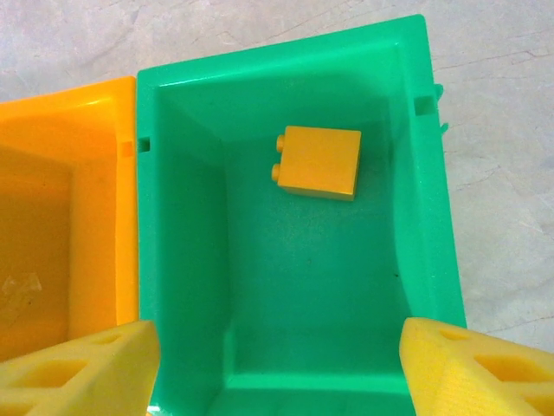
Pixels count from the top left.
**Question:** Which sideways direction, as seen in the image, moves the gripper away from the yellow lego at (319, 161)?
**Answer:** Left.

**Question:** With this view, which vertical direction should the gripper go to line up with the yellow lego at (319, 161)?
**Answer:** Up.

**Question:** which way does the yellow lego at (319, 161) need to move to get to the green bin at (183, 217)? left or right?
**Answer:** Left.

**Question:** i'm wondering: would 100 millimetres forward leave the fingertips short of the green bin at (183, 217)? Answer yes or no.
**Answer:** No.

